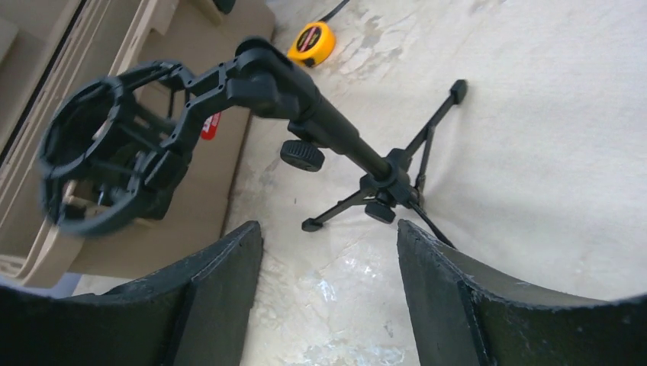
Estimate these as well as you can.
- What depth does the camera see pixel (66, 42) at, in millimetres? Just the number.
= 465
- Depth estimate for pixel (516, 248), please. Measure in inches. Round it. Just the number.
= 9
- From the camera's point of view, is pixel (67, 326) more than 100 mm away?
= No
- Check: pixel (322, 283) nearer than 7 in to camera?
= No
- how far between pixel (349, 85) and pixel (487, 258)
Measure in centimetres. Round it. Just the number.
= 24
